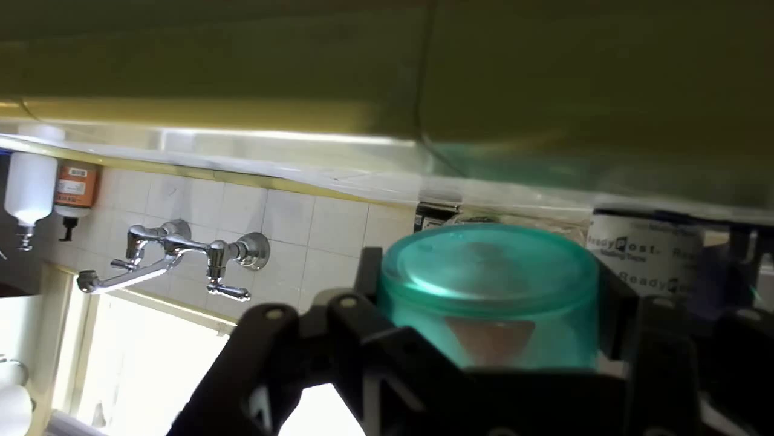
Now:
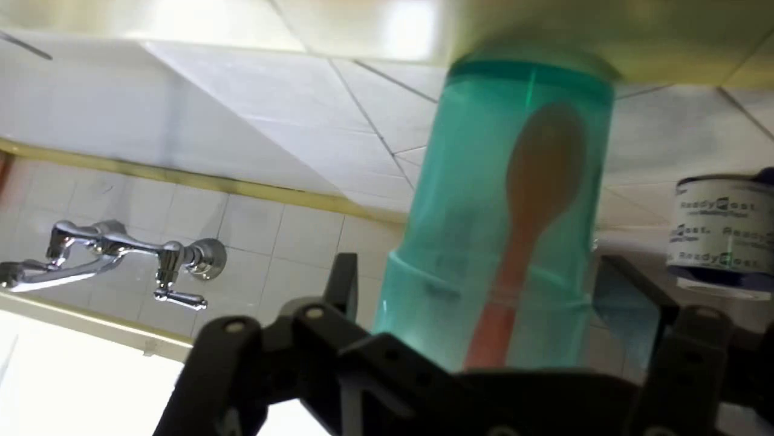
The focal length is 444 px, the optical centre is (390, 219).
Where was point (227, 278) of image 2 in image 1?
[271, 268]
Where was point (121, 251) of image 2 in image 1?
[178, 251]
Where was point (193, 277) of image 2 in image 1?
[243, 268]
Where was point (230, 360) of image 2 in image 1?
on the gripper
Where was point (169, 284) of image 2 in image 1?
[218, 279]
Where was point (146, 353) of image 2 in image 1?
[219, 333]
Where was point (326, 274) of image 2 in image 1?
[355, 264]
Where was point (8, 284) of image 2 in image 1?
[88, 290]
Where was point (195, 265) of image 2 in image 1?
[242, 259]
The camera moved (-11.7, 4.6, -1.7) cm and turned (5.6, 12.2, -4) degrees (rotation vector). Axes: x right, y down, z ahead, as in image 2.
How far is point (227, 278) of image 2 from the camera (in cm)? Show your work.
In image 1: (271, 268)
Lens distortion: small
With the camera's turn undone = (271, 268) rotated by (-5.6, -12.2, 4) degrees = (154, 306)
Disparity in x = 154 − 227 = -73 px
Pixels from centre = 154 − 390 = -236 px
Depth = (focal length × move right − pixels from centre × move ahead) ÷ disparity = (444 × (-11.7) − (-236) × (-1.7)) ÷ (-73) = (-5194.8 − 401.2) ÷ (-73) = -5596 ÷ (-73) = 76.7 cm
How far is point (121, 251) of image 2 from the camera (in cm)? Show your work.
In image 1: (178, 251)
Lens distortion: small
With the camera's turn undone = (178, 251) rotated by (-5.6, -12.2, 4) degrees = (39, 282)
Disparity in x = 39 − 121 = -82 px
Pixels from centre = 39 − 390 = -351 px
Depth = (focal length × move right − pixels from centre × move ahead) ÷ disparity = (444 × (-11.7) − (-351) × (-1.7)) ÷ (-82) = (-5194.8 − 596.7) ÷ (-82) = -5791.5 ÷ (-82) = 70.6 cm
